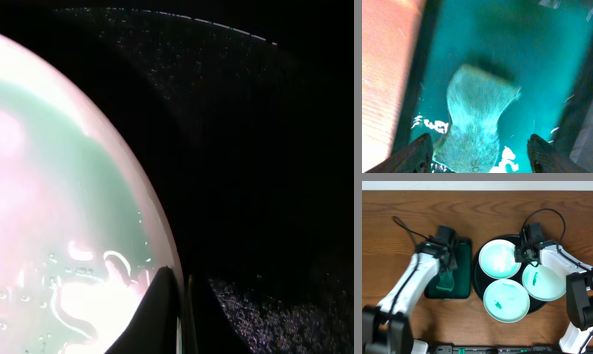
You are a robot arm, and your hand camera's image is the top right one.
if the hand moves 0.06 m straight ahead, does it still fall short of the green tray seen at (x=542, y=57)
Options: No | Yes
Yes
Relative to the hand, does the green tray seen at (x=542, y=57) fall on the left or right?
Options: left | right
right
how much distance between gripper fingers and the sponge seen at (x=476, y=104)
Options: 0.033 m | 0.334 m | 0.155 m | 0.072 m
0.072 m
